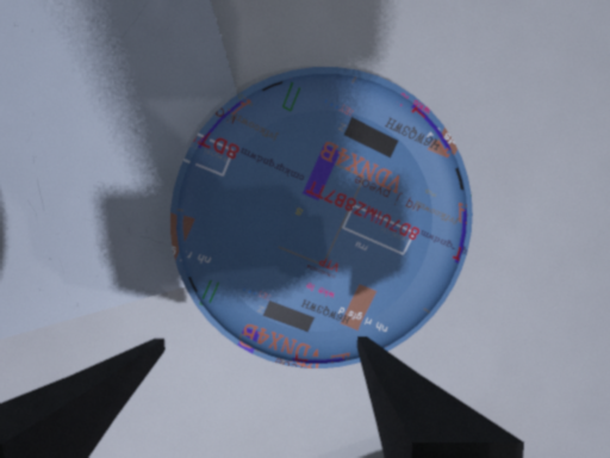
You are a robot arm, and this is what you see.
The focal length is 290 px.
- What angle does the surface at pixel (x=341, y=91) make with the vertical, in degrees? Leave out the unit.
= 63
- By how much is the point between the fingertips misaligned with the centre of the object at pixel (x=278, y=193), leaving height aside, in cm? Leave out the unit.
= 5
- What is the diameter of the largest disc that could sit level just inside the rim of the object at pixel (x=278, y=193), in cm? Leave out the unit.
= 14
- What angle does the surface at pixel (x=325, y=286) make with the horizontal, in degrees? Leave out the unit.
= 0
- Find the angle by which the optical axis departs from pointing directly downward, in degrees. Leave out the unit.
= 12
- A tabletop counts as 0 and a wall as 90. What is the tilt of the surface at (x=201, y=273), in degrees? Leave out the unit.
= 28
